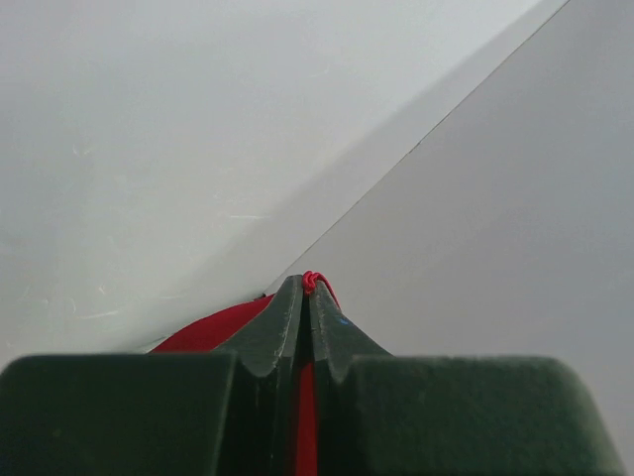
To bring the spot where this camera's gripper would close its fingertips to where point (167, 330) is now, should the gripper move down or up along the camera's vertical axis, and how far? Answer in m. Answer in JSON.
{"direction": "down", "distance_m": 0.150}

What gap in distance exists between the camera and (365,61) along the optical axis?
0.45 metres

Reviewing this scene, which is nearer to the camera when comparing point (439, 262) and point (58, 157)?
point (58, 157)

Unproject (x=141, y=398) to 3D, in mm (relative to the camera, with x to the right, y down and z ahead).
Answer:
(-13, 12, 30)

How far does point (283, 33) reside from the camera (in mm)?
345

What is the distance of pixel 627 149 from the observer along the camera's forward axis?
0.59 metres

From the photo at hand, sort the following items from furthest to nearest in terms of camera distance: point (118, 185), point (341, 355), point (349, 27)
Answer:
point (349, 27)
point (118, 185)
point (341, 355)

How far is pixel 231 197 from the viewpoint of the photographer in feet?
1.62

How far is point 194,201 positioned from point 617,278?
64.6cm

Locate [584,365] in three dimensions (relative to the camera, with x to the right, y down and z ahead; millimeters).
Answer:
(456, 205, 635)

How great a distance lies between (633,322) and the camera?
0.60m

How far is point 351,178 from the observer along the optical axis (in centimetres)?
69.8

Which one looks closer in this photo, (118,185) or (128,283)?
(118,185)

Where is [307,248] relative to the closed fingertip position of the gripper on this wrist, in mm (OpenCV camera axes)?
(-2, -2, 736)

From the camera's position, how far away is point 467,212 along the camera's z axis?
716 mm

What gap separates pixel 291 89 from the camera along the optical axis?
40.9cm

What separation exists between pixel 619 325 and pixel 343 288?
488 mm

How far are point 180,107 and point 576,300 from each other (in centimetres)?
66.4

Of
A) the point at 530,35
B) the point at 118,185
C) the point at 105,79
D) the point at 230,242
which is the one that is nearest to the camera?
the point at 105,79

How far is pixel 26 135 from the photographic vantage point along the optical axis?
0.27m

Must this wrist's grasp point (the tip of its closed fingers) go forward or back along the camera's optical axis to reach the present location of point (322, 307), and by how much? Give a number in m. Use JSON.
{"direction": "back", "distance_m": 0.040}

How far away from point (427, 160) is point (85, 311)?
2.046ft

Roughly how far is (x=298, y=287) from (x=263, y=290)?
2.687ft

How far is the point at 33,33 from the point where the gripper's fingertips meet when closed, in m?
0.22

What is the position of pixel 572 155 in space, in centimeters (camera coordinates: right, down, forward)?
(42.8, -14.0, 62.5)

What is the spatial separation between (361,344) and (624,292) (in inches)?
27.92
